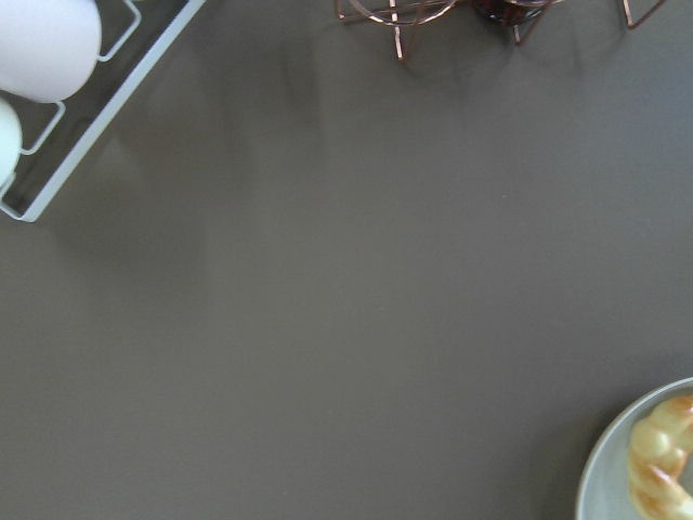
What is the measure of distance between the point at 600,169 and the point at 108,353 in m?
0.392

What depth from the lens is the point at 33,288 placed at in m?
0.373

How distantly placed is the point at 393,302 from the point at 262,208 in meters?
0.121

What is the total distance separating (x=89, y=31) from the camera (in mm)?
287

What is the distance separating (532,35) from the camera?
38.8 cm

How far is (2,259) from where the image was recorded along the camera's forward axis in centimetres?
37.4

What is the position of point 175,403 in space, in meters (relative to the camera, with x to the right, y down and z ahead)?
(-0.125, 0.103, 0.368)

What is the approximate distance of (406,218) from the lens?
378 mm

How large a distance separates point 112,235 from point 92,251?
0.019m

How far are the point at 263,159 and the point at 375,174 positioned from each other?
0.085 metres

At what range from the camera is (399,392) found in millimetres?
370

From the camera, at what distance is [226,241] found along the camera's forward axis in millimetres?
376

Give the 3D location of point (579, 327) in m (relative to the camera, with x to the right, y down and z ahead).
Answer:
(0.173, 0.048, 0.374)

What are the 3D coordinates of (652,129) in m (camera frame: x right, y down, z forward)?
(0.233, -0.102, 0.383)

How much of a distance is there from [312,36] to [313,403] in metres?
0.277

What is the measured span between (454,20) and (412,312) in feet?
0.745

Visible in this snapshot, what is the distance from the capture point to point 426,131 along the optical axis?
0.382 m

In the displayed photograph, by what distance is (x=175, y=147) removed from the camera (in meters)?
0.380
